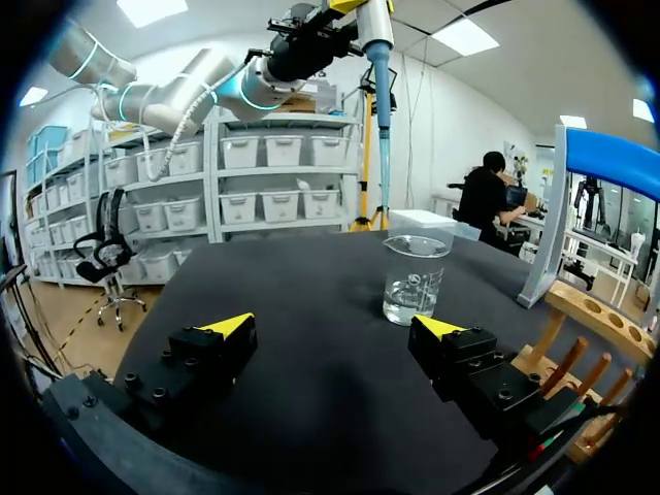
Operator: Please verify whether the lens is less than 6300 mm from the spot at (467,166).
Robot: yes
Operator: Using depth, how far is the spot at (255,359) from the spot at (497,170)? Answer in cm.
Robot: 189.0 cm or so.
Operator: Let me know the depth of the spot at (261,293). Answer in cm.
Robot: Looks like 26.1 cm.
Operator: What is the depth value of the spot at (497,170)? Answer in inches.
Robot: That's 51.1 in.
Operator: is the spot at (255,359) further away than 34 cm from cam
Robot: no
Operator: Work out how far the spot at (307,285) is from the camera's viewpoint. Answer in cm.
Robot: The spot at (307,285) sits about 28.8 cm away.
